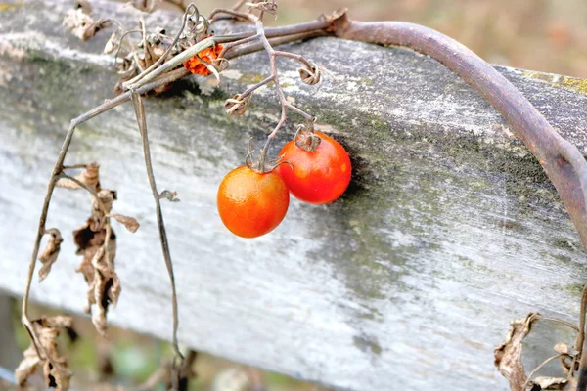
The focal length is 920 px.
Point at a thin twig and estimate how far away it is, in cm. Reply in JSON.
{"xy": [158, 216], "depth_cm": 33.4}
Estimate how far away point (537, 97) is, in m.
0.318
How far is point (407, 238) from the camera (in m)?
0.337
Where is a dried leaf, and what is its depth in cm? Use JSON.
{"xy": [99, 261], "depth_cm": 34.7}
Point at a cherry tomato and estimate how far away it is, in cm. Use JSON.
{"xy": [252, 201], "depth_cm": 30.3}
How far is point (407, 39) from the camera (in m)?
0.347
